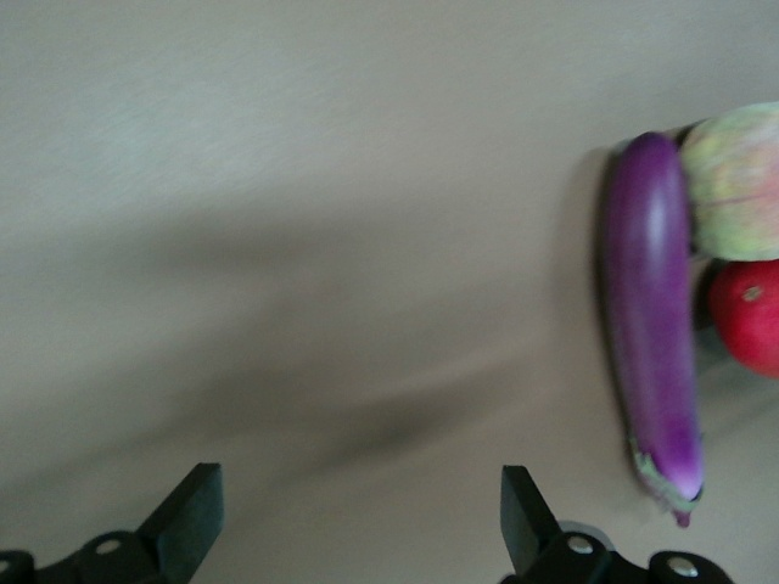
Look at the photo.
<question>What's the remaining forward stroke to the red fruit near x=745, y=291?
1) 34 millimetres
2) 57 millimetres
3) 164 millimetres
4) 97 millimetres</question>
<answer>4)</answer>
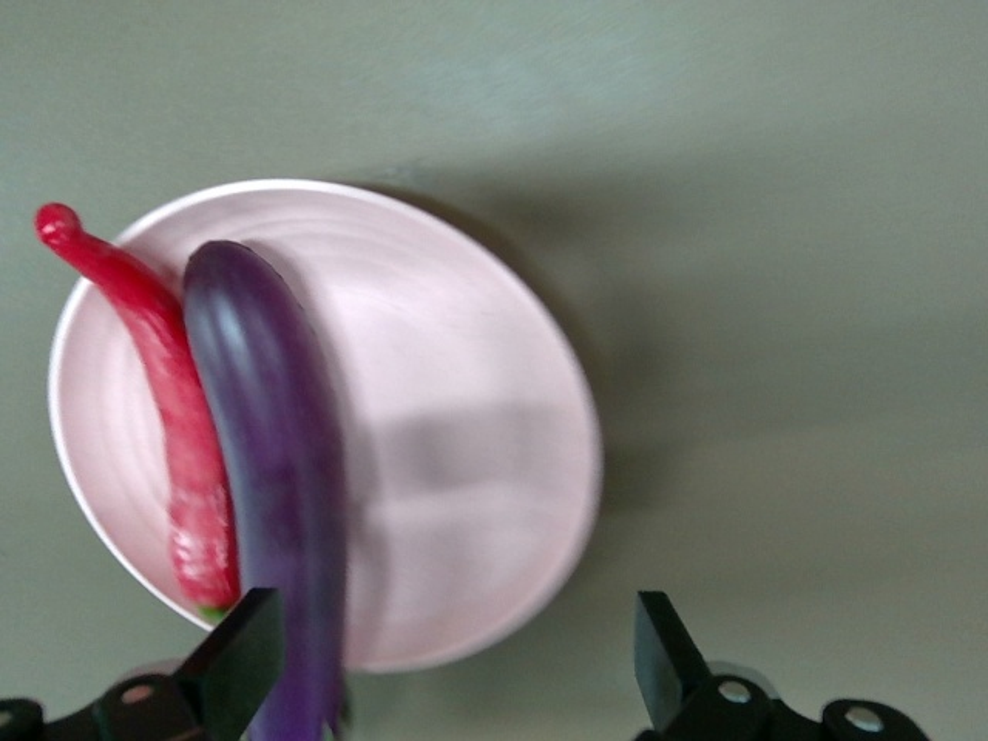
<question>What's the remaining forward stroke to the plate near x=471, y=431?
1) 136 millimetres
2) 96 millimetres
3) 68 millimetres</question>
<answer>3)</answer>
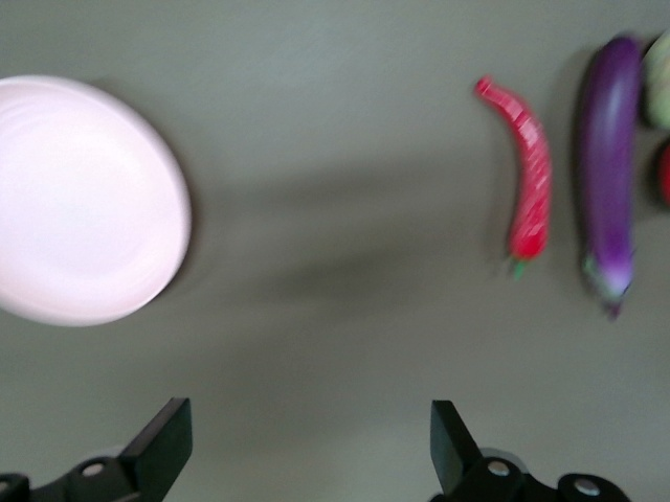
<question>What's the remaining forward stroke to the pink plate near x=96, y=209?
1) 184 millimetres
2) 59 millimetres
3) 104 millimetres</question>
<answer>1)</answer>
